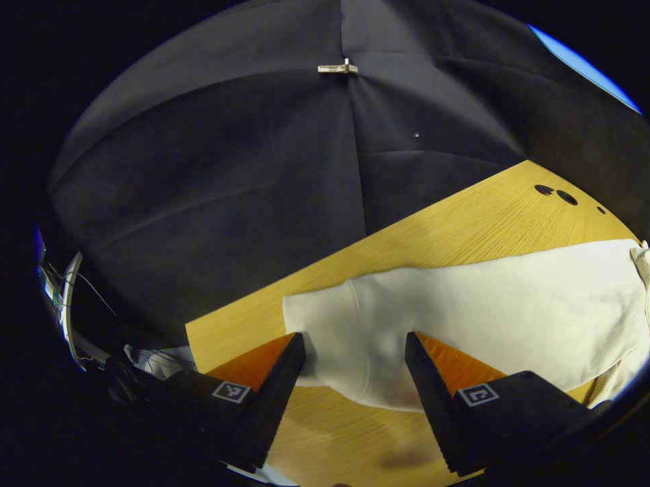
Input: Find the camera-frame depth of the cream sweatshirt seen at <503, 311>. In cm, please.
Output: 12.5 cm.
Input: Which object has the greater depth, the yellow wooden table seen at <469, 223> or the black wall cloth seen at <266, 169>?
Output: It would be the black wall cloth.
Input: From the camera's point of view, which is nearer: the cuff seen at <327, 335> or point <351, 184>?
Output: The cuff seen at <327, 335> is closer to the camera.
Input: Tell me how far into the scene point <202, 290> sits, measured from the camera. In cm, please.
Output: Somewhere near 64.6 cm.
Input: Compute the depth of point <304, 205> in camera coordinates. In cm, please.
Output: The depth is 59.4 cm.
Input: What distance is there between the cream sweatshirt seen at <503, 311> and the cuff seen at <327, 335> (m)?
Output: Just about 0.146 m.
